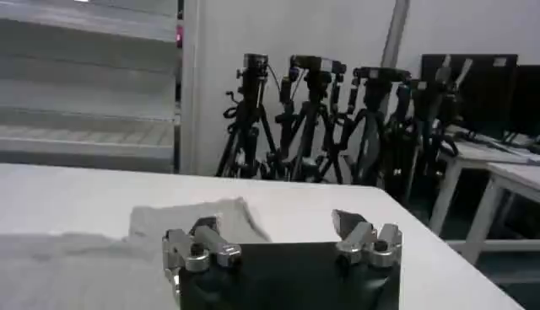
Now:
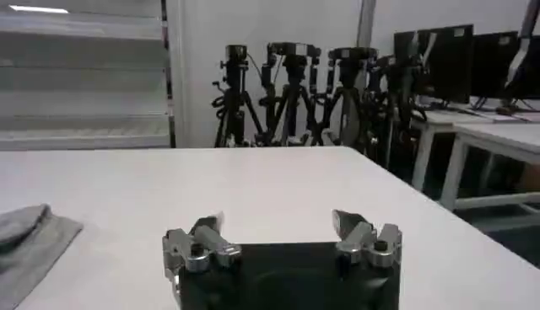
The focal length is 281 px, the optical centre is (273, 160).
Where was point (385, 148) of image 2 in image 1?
[406, 180]
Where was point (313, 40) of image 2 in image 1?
[336, 56]
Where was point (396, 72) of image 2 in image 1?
[427, 98]
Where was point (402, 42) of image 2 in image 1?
[431, 65]
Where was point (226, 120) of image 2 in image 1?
[237, 138]
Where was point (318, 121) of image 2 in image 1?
[335, 142]
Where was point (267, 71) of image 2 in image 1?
[288, 85]
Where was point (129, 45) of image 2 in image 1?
[140, 43]
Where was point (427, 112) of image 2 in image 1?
[456, 145]
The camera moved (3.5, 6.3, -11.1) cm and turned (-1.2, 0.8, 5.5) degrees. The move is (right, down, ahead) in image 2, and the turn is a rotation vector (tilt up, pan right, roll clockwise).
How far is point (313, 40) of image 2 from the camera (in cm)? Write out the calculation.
Match in image 1: (336, 56)
Lens distortion: small
With the camera's turn undone = (336, 56) rotated by (1.2, -0.8, -5.5) degrees = (322, 44)
Disparity in x = 322 - 313 = 9 px, too small to triangulate
Depth by eye ≈ 165.5 cm
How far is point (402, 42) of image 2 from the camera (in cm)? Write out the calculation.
Match in image 1: (431, 65)
Lens distortion: small
With the camera's turn undone = (431, 65) rotated by (1.2, -0.8, -5.5) degrees = (417, 45)
Disparity in x = 417 - 402 = 15 px
Pixels from centre = 417 - 273 = 144 px
Depth = (focal length × move right - pixels from centre × move ahead) / disparity = (281 × 3.5 - 144 × (-11.1)) / 15 = (983.5 - (-1598.4)) / 15 = 2581.9 / 15 = 172.1 cm
